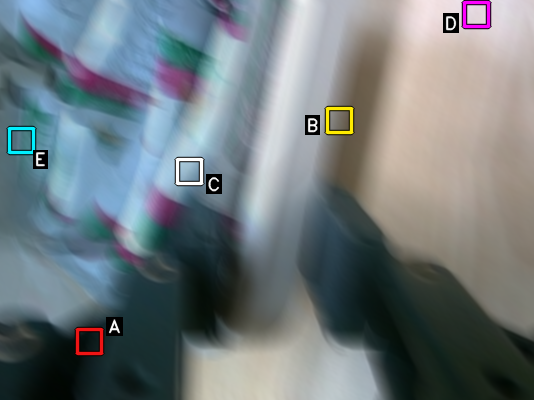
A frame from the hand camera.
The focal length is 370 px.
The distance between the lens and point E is 16 centimeters.
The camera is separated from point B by 15 centimeters.
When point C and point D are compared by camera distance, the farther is point D.
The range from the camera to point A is 6 centimeters.
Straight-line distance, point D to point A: 14 centimeters.
